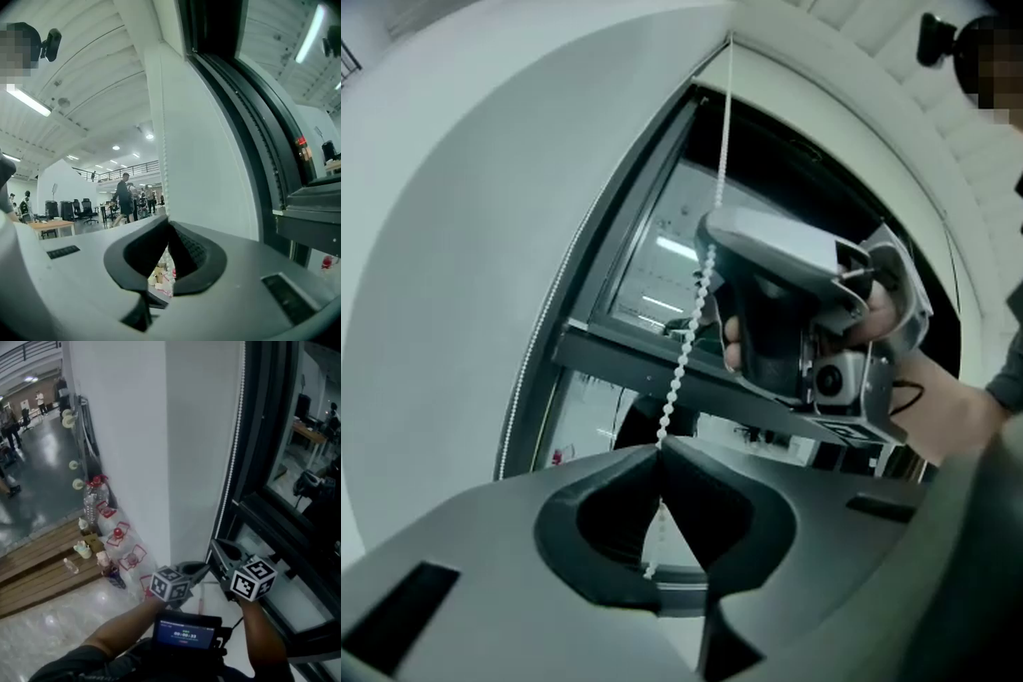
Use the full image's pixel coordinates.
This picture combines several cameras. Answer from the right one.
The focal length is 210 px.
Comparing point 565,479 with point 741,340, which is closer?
point 565,479

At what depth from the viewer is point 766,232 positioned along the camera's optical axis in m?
0.103

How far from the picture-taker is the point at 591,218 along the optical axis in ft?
0.934

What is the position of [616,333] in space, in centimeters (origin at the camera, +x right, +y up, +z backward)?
(-10.5, 1.3, -32.8)

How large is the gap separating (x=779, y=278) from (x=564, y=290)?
28.2cm

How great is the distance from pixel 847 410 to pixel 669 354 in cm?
26.9

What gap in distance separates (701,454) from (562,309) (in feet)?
0.958

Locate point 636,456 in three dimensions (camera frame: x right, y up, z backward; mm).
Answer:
(-20, -53, -87)

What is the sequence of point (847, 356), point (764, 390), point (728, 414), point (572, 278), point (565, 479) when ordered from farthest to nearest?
point (728, 414)
point (572, 278)
point (764, 390)
point (847, 356)
point (565, 479)

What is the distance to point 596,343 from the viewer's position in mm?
324

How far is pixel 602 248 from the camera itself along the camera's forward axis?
31.8 centimetres

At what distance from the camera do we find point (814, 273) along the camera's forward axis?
10.3 cm

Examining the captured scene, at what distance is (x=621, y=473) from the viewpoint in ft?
0.228

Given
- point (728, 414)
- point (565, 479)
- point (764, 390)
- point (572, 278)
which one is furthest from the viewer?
point (728, 414)

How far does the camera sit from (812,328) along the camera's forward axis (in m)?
0.137

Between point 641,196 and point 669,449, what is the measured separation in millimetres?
411

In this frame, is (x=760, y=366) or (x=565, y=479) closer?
(x=565, y=479)

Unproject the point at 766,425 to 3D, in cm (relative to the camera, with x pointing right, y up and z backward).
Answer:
(17.7, -17.3, -40.9)

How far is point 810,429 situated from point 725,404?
0.239 metres

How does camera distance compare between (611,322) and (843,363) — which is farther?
(611,322)

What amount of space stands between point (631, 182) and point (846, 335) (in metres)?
0.411

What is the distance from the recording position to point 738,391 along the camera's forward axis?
387 millimetres

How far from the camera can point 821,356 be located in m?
0.126
